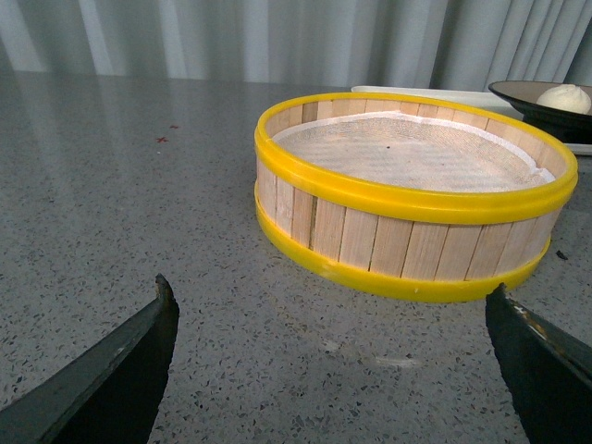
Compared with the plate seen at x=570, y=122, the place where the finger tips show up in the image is lower.
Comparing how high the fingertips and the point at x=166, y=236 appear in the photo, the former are lower.
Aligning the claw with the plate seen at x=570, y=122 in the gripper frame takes 287 mm right and 29 mm down.
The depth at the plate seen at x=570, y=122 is 393 mm.
